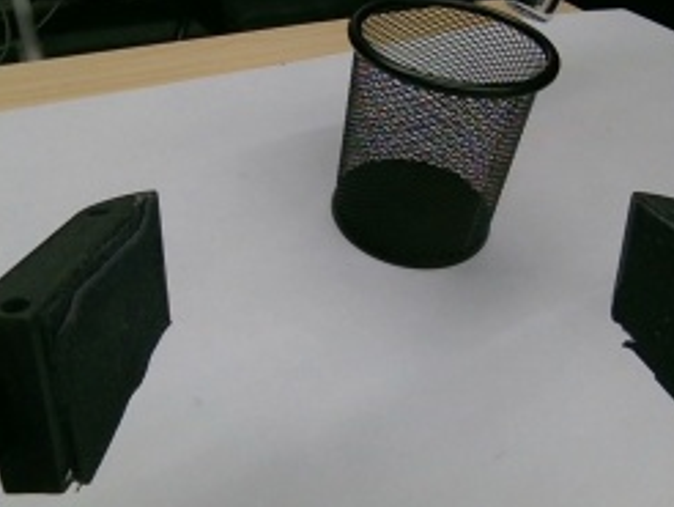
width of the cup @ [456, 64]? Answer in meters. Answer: Close to 0.075 meters.
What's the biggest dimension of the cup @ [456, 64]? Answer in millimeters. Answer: My estimate is 128 millimeters.
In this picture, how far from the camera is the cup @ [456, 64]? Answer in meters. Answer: It's roughly 0.293 meters from the lens.
